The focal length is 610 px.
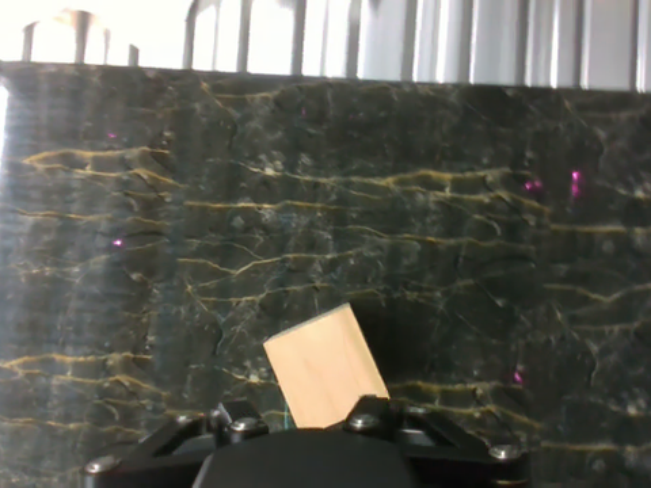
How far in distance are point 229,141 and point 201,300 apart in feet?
0.374

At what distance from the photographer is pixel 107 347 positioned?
42.8 cm

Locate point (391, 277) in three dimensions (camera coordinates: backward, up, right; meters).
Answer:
(-0.426, -0.023, 0.046)

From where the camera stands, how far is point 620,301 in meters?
0.420

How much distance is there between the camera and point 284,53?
1.437 ft

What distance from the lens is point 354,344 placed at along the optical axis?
365 millimetres

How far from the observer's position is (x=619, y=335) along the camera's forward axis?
41.9cm

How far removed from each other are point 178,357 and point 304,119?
189 millimetres

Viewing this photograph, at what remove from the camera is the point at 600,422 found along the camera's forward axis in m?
0.416

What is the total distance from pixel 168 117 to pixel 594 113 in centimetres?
29.8

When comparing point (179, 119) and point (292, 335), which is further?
point (179, 119)

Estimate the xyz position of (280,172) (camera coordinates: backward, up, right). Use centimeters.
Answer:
(-43.2, 5.0, -3.2)

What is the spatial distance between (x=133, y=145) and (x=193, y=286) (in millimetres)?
110

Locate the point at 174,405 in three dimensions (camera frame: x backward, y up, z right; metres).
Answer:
(-0.424, -0.112, -0.105)

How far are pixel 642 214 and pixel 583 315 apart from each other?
0.079 m

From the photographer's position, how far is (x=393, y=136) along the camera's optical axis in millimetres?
431

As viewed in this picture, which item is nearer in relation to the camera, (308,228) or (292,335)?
(292,335)

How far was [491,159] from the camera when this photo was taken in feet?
1.405

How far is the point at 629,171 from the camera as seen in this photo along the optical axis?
42.5cm

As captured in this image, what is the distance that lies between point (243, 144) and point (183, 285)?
0.108m

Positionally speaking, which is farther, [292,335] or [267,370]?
[267,370]
